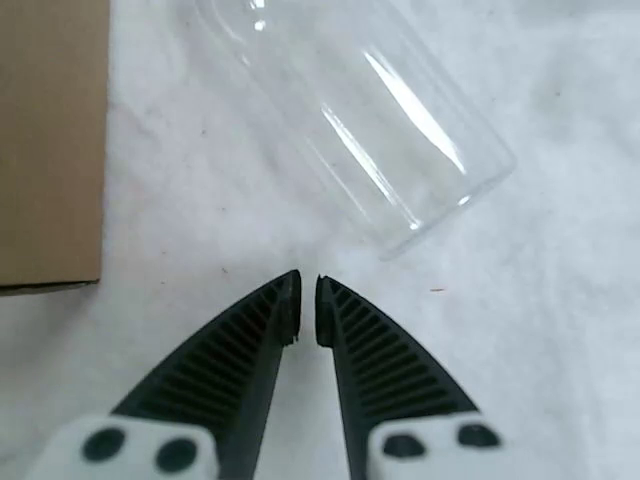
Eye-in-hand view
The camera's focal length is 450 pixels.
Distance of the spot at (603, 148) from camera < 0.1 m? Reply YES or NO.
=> NO
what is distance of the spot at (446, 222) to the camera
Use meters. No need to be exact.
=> 0.16
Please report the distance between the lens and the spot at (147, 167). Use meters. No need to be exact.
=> 0.17
